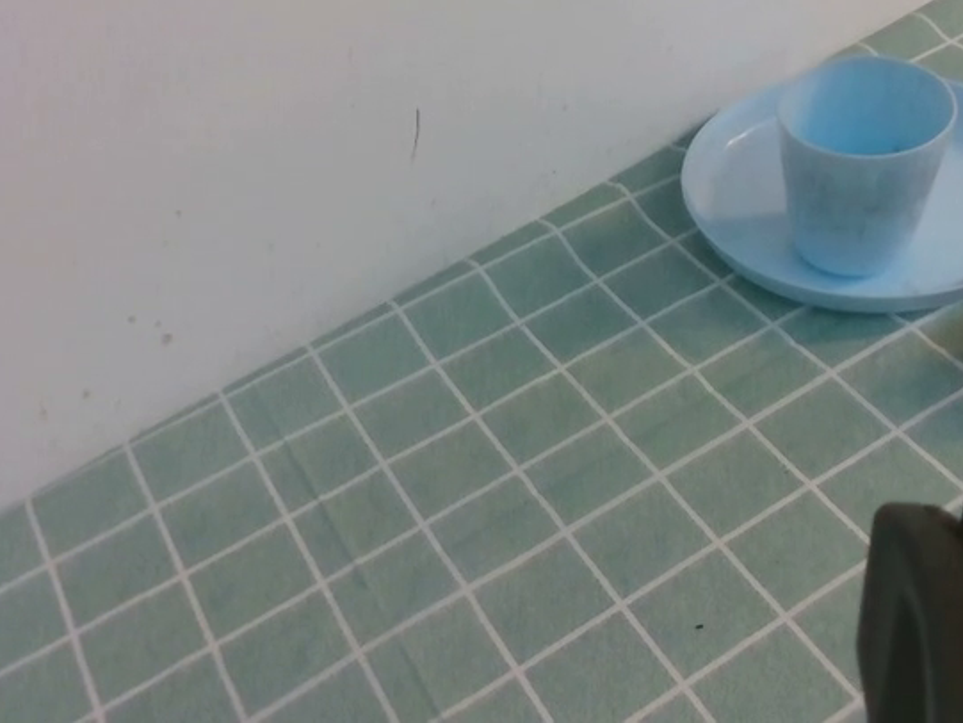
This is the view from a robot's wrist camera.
Question: Between the cup and the image centre, which has the larger pixel x-coordinate, the centre or the object?
Answer: the object

Question: Should a centred tool travel away from or towards the left side of the frame to grab the cup?
Answer: away from

